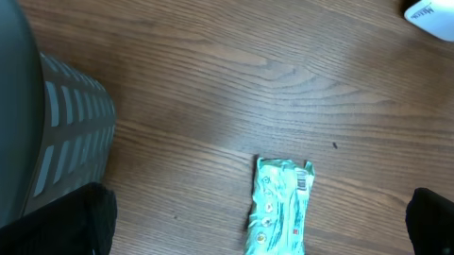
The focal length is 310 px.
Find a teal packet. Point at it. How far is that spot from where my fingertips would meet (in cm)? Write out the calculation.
Where the fingertips would meet: at (255, 201), depth ≈ 9.5 cm
Teal packet: at (282, 178), depth ≈ 37.1 cm
Forward = object depth − fingertip depth = 37.1 − 9.5 = 27.6 cm
Right of the fingertips ≈ 3.0 cm
Down from the fingertips ≈ 7.0 cm
Total distance = √(forward² + right² + down²) = √(27.6² + 3.0² + 7.0²) = 28.6 cm
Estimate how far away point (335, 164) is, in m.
0.406
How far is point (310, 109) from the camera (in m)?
0.404
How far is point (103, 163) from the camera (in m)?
0.339
